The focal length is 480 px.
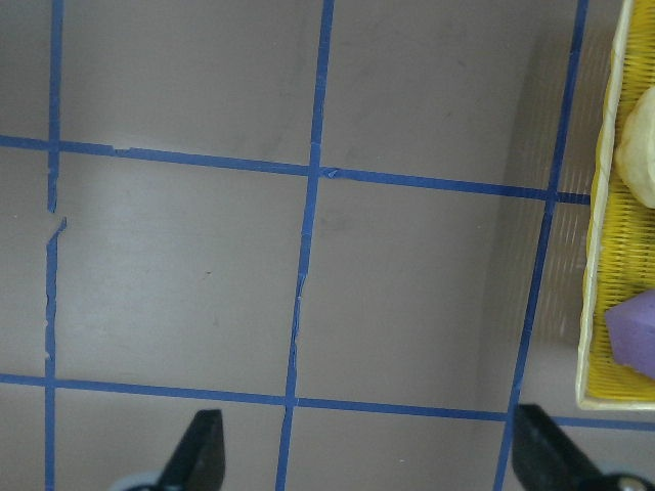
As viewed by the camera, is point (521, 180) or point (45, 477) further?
point (45, 477)

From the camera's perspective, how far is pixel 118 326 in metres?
0.474

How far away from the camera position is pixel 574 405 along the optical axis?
1.670 ft

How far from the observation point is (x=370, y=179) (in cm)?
46.1

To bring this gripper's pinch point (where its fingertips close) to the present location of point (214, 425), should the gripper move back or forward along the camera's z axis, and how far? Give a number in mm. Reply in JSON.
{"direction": "back", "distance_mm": 26}

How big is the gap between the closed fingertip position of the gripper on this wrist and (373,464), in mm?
394

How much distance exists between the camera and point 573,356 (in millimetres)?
499

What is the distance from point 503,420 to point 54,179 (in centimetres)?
51.5

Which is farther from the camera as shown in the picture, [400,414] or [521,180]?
[400,414]

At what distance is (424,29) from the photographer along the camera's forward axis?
441 mm

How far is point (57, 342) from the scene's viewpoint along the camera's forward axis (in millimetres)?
474

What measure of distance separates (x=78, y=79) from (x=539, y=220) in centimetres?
46.1

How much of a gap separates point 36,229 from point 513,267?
47.0cm

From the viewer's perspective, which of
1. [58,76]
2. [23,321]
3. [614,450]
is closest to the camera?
[58,76]

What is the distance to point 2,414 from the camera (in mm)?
484

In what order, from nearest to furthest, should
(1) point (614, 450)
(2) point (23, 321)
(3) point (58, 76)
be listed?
(3) point (58, 76)
(2) point (23, 321)
(1) point (614, 450)

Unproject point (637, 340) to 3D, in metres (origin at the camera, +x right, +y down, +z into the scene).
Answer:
(0.288, 0.087, 0.442)

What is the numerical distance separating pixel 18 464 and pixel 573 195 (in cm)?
63.4

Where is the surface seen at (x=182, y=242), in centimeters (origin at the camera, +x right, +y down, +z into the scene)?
(-14.3, -0.4, 46.4)

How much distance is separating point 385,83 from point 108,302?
34.3 centimetres

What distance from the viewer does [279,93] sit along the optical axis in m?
0.445

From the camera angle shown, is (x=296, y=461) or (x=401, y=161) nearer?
(x=401, y=161)

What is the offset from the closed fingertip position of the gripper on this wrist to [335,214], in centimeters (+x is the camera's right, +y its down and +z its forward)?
(-0.6, -9.0, 30.5)

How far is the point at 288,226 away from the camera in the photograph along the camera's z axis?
46.5 cm

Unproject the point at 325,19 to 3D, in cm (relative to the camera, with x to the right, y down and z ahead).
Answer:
(-0.3, -20.9, 43.6)

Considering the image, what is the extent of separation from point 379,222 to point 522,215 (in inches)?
5.65

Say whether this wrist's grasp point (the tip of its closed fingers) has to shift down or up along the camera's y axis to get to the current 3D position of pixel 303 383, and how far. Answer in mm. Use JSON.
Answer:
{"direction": "down", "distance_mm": 83}
